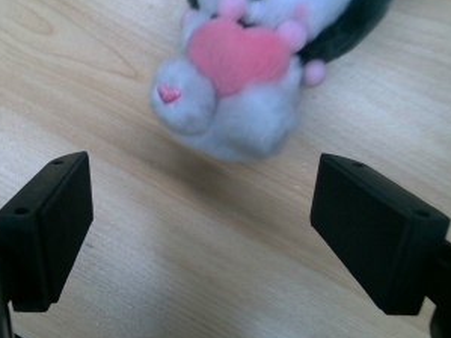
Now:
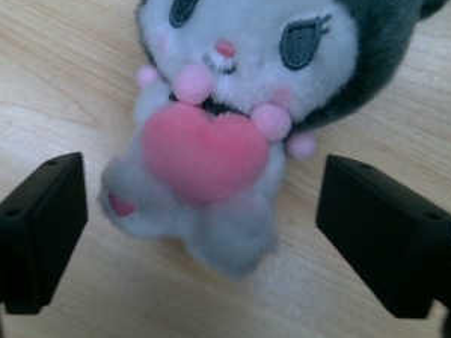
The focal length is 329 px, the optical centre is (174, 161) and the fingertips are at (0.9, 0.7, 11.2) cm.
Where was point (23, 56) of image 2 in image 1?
[82, 20]
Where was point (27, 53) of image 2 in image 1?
[86, 18]
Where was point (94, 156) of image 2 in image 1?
[132, 103]
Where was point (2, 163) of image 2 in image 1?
[50, 106]
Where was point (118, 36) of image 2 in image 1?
[162, 7]
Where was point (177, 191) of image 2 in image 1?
[215, 77]
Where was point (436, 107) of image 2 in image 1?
[425, 73]
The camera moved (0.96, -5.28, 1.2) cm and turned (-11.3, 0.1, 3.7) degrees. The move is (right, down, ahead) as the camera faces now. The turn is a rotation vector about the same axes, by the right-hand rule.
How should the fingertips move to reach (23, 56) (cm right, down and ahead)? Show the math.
In image 1: (82, 20)
Lens distortion: small
With the camera's turn undone = (82, 20) rotated by (11.3, -0.1, -3.7) degrees = (59, -58)
Parallax in y = -58 − 56 = -114 px
Pixels from centre = -58 − 161 = -219 px
Depth = (focal length × move down − pixels from centre × move ahead) ÷ parallax = (329 × (-5.28) − (-219) × 1.2) ÷ (-114) = (-1737.12 − (-262.8)) ÷ (-114) = -1474.32 ÷ (-114) = 12.9 cm
Right of the camera = (x − centre x) × depth ÷ focal length = (23 − 174) × 12.9 ÷ 329 = -5.9 cm
Down from the camera = (y − centre y) × depth ÷ focal length = (56 − 161) × 12.9 ÷ 329 = -4.1 cm
From the fingertips = (right, down, depth) − fingertips = (-5.9, -4.1, 12.9) − (0.9, 0.7, 11.2) = (-6.8, -4.8, 1.7) cm
Would closing now pinch that exact spot? no
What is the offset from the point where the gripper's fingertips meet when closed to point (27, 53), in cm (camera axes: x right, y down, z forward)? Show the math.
In image 1: (86, 18)
Lens distortion: small
With the camera's turn undone = (86, 18) rotated by (11.3, -0.1, -3.7) degrees = (63, -61)
Parallax in y = -61 − 53 = -114 px
Pixels from centre = -61 − 161 = -222 px
Depth = (focal length × move down − pixels from centre × move ahead) ÷ parallax = (329 × (-5.28) − (-222) × 1.2) ÷ (-114) = (-1737.12 − (-266.4)) ÷ (-114) = -1470.72 ÷ (-114) = 12.9 cm
Right of the camera = (x − centre x) × depth ÷ focal length = (27 − 174) × 12.9 ÷ 329 = -5.8 cm
Down from the camera = (y − centre y) × depth ÷ focal length = (53 − 161) × 12.9 ÷ 329 = -4.2 cm
From the fingertips = (right, down, depth) − fingertips = (-5.8, -4.2, 12.9) − (0.9, 0.7, 11.2) = (-6.7, -4.9, 1.7) cm
Would closing now pinch that exact spot? no
